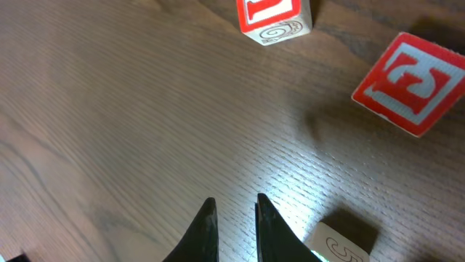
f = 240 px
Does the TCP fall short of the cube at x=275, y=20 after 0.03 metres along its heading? yes
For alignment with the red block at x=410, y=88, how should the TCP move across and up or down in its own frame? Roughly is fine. right: 0.07 metres / up: 0.05 metres
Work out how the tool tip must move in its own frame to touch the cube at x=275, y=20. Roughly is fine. right: 0.02 metres / up: 0.07 metres / forward: 0.05 metres
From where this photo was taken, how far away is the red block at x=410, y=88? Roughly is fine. about 0.09 metres
